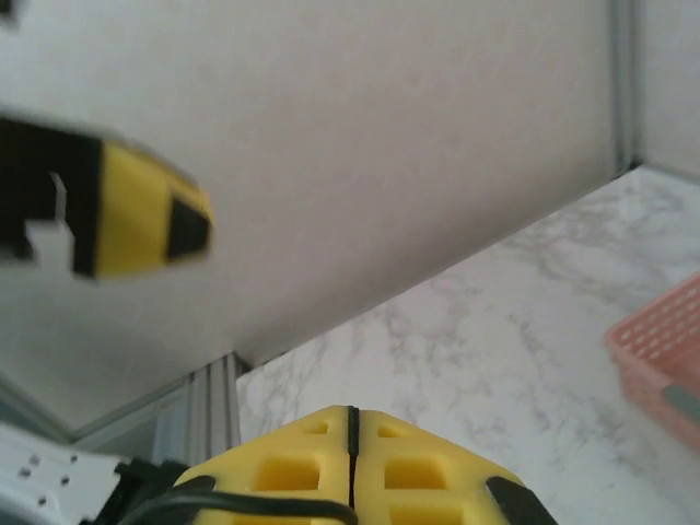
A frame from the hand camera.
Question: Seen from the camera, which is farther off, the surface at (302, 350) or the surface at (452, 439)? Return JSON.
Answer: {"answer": "surface at (302, 350)"}

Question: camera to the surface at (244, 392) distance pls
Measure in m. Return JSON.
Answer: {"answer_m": 0.613}

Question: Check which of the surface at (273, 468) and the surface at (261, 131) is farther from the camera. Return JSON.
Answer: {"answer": "surface at (261, 131)"}

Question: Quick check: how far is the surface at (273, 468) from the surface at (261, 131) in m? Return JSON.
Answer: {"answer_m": 0.522}

